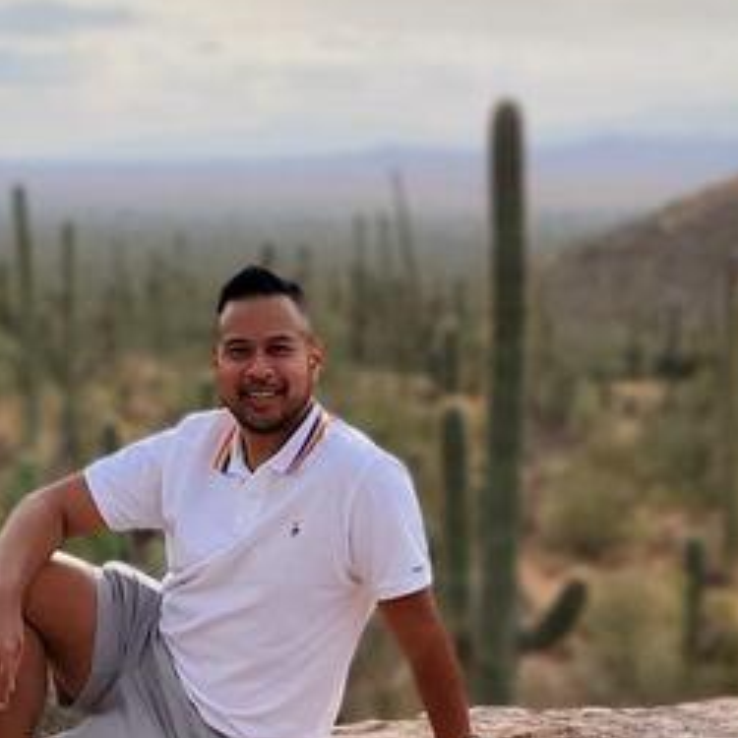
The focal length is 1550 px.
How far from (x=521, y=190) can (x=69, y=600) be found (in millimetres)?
9158

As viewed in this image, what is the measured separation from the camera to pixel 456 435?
1327cm

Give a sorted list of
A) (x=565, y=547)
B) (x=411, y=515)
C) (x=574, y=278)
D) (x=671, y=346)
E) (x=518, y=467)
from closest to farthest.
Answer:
(x=411, y=515)
(x=518, y=467)
(x=565, y=547)
(x=671, y=346)
(x=574, y=278)

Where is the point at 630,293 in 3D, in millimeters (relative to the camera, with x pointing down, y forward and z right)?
(-3302, 67763, 11199)

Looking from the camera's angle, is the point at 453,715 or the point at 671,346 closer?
the point at 453,715

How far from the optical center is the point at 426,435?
24.0 m

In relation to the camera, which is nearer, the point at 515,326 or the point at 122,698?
the point at 122,698

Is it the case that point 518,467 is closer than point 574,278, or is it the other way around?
point 518,467

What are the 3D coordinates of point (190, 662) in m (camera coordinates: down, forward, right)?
(0.77, 4.13, -0.47)

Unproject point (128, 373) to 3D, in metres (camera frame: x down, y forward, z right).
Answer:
(0.11, 37.72, -5.91)

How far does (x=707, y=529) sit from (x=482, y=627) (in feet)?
51.2

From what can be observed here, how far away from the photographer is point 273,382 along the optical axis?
12.7 ft

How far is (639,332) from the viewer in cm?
5211

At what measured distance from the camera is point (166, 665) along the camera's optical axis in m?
4.18

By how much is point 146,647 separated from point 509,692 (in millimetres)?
8073

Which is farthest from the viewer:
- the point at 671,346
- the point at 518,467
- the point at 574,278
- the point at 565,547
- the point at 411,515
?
the point at 574,278

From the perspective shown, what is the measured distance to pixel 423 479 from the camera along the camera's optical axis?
2197 centimetres

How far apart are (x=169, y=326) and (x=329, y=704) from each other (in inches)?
1716

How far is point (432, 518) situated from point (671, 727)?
49.5ft

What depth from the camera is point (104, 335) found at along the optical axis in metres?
42.2

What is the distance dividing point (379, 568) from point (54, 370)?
30.8m

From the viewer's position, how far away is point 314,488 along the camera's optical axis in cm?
394

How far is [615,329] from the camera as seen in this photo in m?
55.5
